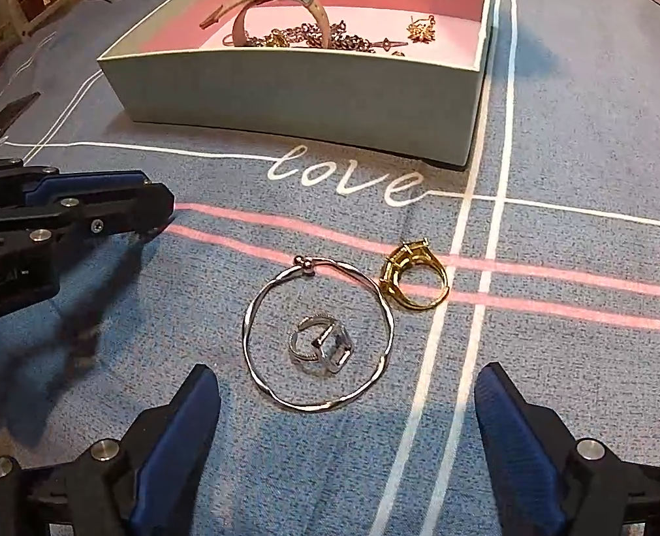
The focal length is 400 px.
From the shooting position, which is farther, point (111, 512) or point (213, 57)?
point (213, 57)

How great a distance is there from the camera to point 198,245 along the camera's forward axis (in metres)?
0.158

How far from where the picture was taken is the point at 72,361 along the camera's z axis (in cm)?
13.6

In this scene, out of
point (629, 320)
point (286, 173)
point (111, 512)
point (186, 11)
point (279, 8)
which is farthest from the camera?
point (279, 8)

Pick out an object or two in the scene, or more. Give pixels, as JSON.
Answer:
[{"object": "silver ring", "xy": [321, 346]}, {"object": "gold ring", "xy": [414, 275]}]

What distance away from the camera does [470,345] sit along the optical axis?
124 mm

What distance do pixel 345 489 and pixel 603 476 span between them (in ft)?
0.231

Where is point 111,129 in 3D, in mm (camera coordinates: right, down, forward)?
(-142, -88, 221)

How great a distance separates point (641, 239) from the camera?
4.97 inches

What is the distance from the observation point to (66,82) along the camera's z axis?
0.305 m

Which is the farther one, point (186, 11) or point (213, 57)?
point (186, 11)

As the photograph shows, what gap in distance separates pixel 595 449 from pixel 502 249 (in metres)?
0.088

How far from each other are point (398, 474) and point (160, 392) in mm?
83

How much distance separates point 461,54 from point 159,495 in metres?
0.249

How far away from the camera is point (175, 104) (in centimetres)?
19.2

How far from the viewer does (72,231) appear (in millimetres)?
108

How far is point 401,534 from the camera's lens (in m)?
0.092

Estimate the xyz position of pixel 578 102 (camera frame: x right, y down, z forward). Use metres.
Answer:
(0.134, -0.089, 0.173)
